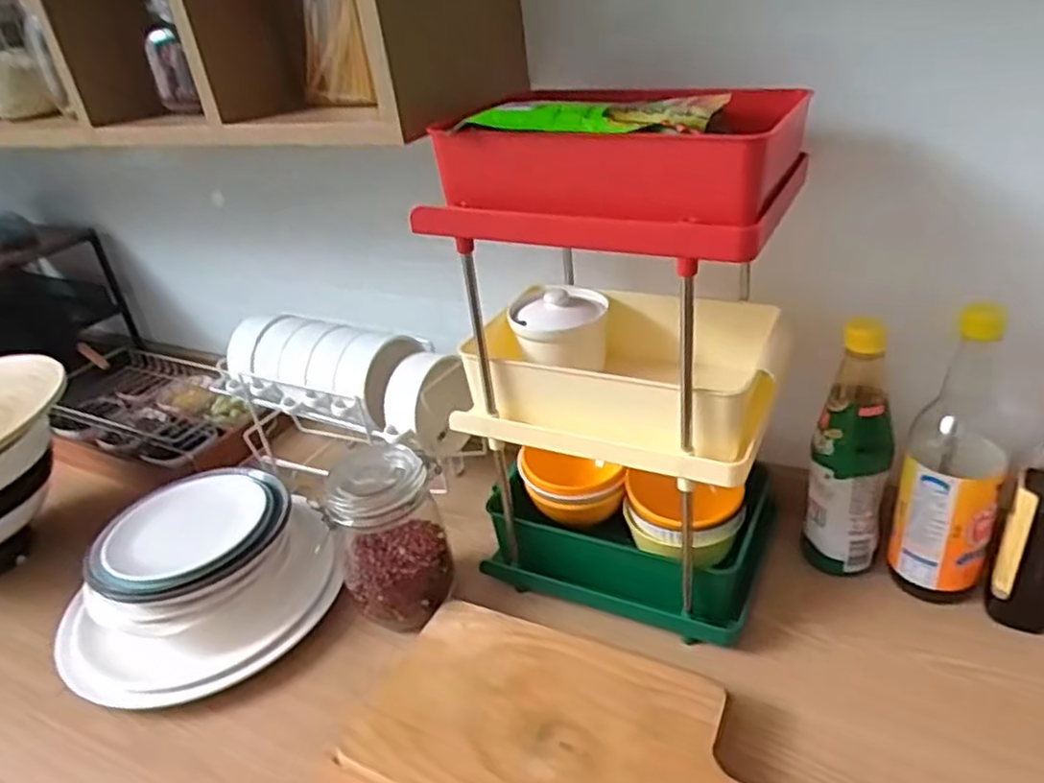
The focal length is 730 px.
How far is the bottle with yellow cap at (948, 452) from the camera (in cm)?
63.3
